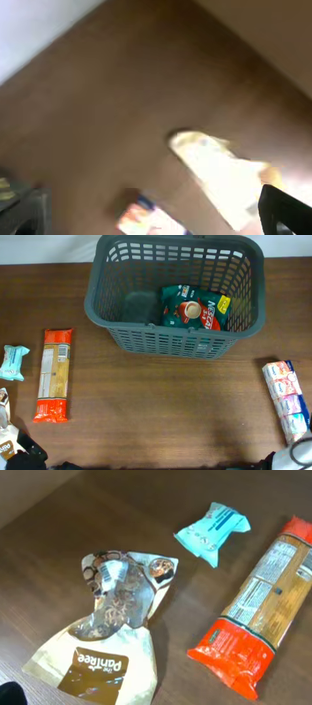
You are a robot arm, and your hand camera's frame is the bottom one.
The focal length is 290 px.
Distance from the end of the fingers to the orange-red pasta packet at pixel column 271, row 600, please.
around 321 millimeters
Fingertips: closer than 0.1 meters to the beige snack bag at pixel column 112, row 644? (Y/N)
N
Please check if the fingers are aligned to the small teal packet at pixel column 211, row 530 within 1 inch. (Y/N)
N
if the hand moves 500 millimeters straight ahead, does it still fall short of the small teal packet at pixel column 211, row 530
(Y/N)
N
